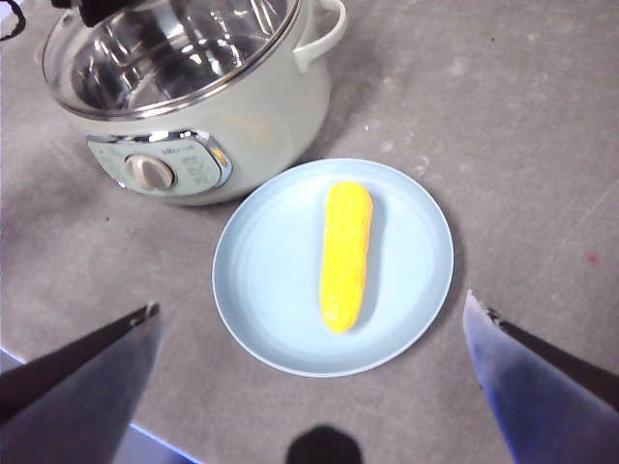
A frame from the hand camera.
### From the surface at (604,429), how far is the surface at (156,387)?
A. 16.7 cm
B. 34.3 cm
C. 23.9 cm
B. 34.3 cm

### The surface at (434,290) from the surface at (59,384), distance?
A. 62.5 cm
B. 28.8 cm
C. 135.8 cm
B. 28.8 cm

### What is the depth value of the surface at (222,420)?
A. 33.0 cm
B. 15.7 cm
A. 33.0 cm

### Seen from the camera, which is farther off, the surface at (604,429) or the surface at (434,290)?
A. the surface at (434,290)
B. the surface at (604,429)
A. the surface at (434,290)

